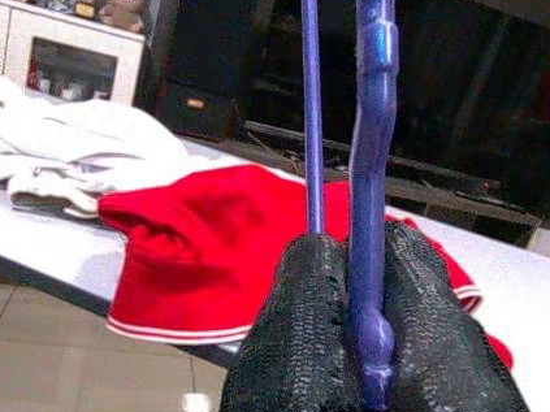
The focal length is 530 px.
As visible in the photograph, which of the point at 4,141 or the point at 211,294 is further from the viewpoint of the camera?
the point at 4,141

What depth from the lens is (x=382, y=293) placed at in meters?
0.074

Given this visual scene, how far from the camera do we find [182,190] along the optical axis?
40.7 centimetres

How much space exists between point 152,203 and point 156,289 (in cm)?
6.2

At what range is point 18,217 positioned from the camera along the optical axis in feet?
1.598

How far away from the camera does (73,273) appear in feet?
1.355

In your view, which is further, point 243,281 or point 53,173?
point 53,173

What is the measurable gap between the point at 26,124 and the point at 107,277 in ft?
0.791

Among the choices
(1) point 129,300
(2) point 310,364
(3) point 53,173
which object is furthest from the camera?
(3) point 53,173

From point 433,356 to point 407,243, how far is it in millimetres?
22

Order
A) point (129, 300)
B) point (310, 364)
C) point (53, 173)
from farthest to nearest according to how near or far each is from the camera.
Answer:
point (53, 173)
point (129, 300)
point (310, 364)

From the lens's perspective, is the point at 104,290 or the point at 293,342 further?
the point at 104,290

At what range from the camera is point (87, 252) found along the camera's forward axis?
455 mm

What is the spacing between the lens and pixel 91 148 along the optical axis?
54.5 centimetres

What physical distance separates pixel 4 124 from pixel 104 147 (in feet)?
0.371

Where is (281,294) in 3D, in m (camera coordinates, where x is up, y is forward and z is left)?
(-0.012, 0.072, -0.001)

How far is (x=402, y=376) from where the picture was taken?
6.2cm

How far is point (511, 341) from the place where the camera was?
0.511 m

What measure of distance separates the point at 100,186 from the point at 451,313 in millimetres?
496

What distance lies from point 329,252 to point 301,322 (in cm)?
1.6

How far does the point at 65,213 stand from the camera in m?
0.527

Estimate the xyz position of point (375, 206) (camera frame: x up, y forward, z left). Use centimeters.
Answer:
(0.0, 7.5, -1.5)

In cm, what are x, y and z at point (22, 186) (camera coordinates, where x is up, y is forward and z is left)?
(1.8, 50.2, 23.5)
